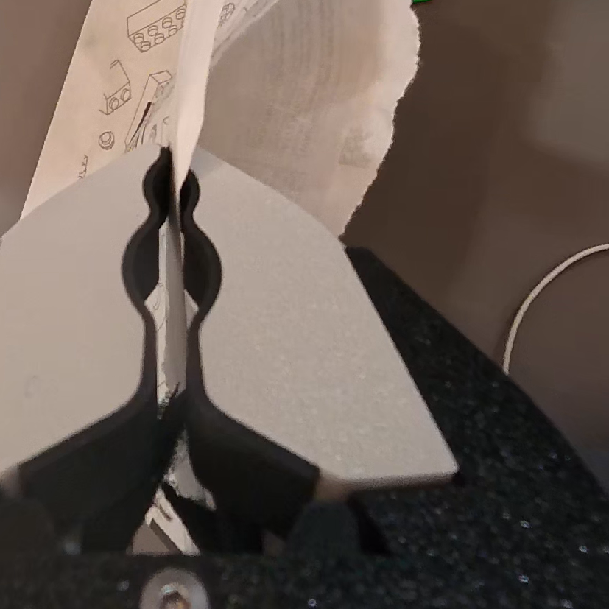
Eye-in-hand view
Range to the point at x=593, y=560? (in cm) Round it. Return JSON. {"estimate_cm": 7}
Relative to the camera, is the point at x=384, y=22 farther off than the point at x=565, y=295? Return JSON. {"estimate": false}
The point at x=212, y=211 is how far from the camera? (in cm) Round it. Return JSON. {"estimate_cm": 10}
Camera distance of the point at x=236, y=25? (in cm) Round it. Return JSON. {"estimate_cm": 13}
